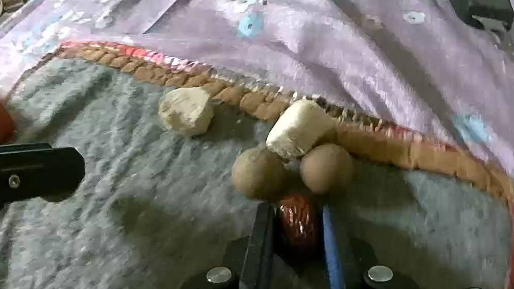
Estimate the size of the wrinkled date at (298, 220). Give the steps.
Real span: about 2.2 cm
Edge pixels: (296, 195), (302, 254)
Span in the image = sqrt((302 - 296)^2 + (254 - 195)^2) = 59 px
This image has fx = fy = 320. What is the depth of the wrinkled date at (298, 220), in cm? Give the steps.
Depth = focal length * real span / span in the image = 320 * 2.2 / 59 = 11.9 cm
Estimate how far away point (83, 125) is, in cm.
17.1
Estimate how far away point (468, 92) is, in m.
0.171
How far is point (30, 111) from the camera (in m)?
0.187
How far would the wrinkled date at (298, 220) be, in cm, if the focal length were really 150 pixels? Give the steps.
Depth = focal length * real span / span in the image = 150 * 2.2 / 59 = 5.6 cm
